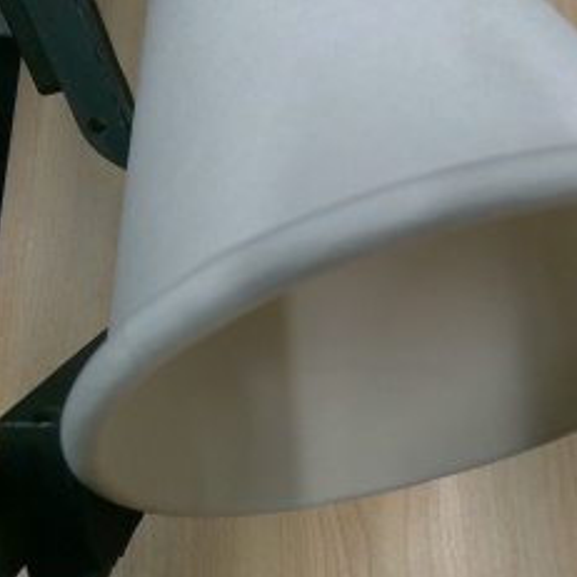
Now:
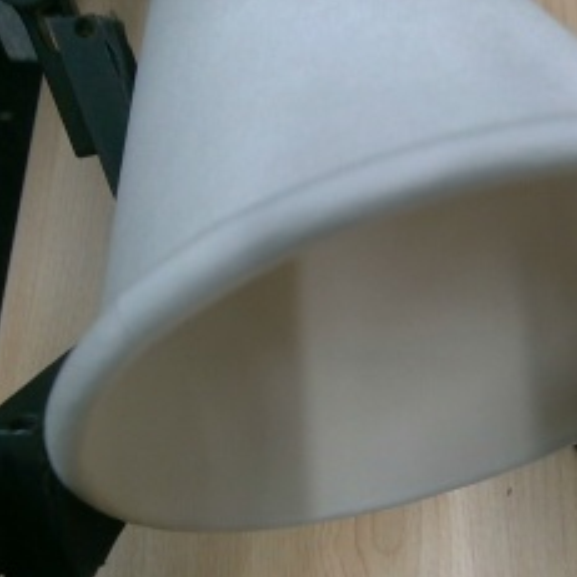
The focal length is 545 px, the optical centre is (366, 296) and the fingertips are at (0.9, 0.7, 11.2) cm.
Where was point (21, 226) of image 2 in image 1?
[8, 189]
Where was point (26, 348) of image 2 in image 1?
[19, 307]
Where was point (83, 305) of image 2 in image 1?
[75, 266]
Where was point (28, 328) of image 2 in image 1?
[20, 288]
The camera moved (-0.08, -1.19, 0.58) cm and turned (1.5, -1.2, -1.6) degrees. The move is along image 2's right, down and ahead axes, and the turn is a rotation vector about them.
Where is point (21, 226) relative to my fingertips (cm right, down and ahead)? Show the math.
Match in image 1: (8, 189)
Lens distortion: small
Corrected for the turn = (8, 189) rotated by (-1.5, 1.2, 1.6) degrees = (29, 195)
Disparity in y = 195 - 226 = -31 px
Pixels from centre = 195 - 296 = -101 px
Depth = (focal length * move down - pixels from centre * move ahead) / disparity = (545 * (-1.19) - (-101) * 0.58) / (-31) = (-648.55 - (-58.58)) / (-31) = -589.97 / (-31) = 19.0 cm
Right of the camera = (x - centre x) * depth / focal length = (21 - 366) * 19.0 / 545 = -12.0 cm
Down from the camera = (y - centre y) * depth / focal length = (226 - 296) * 19.0 / 545 = -2.4 cm
From the fingertips = (right, down, depth) - fingertips = (-12.0, -2.4, 19.0) - (0.9, 0.7, 11.2) = (-12.9, -3.1, 7.8) cm
Between the fingers? no
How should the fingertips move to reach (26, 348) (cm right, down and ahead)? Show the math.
Match in image 1: (19, 307)
Lens distortion: small
Corrected for the turn = (19, 307) rotated by (-1.5, 1.2, 1.6) degrees = (34, 312)
Disparity in y = 312 - 348 = -36 px
Pixels from centre = 312 - 296 = 16 px
Depth = (focal length * move down - pixels from centre * move ahead) / disparity = (545 * (-1.19) - 16 * 0.58) / (-36) = (-648.55 - 9.28) / (-36) = -657.83 / (-36) = 18.3 cm
Right of the camera = (x - centre x) * depth / focal length = (26 - 366) * 18.3 / 545 = -11.4 cm
Down from the camera = (y - centre y) * depth / focal length = (348 - 296) * 18.3 / 545 = 1.7 cm
From the fingertips = (right, down, depth) - fingertips = (-11.4, 1.7, 18.3) - (0.9, 0.7, 11.2) = (-12.3, 1.0, 7.1) cm
Between the fingers? no
